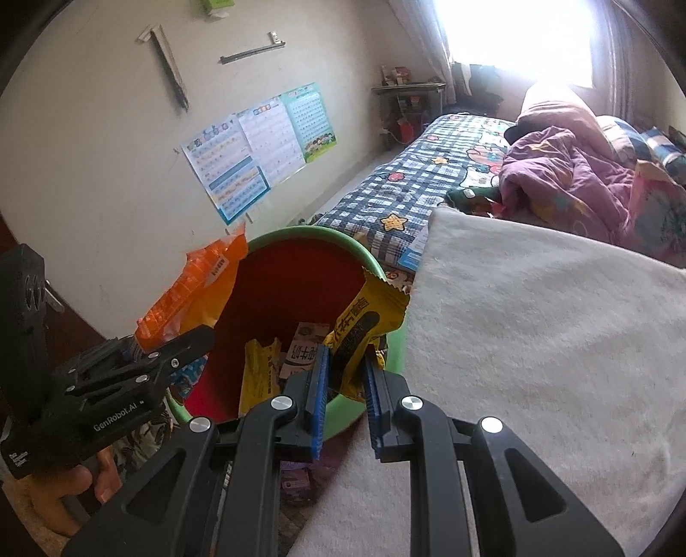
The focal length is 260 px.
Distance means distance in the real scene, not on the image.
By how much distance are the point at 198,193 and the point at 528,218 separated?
4.928ft

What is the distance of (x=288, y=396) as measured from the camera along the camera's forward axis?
0.265 feet

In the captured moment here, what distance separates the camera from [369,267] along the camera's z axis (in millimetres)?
233

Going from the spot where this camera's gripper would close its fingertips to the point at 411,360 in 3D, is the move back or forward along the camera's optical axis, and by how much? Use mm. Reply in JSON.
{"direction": "forward", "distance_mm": 83}

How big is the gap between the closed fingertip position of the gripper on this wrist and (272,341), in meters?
0.263

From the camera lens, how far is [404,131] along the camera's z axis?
228.0cm

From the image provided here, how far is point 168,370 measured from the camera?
0.112 meters

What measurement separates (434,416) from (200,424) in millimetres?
70

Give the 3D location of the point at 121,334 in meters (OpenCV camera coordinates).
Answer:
(-1.187, 0.240, 1.018)

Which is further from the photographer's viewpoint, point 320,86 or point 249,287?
point 320,86

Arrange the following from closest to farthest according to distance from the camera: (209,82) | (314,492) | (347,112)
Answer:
1. (314,492)
2. (209,82)
3. (347,112)

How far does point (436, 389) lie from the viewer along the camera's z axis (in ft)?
0.624

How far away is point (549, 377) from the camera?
0.532 feet

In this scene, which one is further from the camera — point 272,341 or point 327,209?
point 327,209

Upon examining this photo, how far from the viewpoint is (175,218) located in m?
1.139

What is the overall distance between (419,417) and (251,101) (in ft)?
5.674

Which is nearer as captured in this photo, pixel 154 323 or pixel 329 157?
pixel 154 323

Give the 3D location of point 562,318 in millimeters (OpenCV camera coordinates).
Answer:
(212, 29, 188)

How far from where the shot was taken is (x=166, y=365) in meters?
0.112

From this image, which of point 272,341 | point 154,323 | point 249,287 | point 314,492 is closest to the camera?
point 154,323

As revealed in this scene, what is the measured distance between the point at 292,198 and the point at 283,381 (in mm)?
1655

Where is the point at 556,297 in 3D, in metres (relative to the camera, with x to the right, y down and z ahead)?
(0.216, 0.009, 0.203)

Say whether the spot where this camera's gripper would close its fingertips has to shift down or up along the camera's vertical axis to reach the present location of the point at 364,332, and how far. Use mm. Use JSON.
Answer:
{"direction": "up", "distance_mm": 19}

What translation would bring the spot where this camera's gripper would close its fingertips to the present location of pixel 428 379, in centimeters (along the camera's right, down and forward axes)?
(6.7, 3.6, 6.8)

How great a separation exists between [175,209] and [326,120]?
1312mm

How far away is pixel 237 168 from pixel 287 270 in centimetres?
133.7

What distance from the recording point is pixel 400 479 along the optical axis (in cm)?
15.1
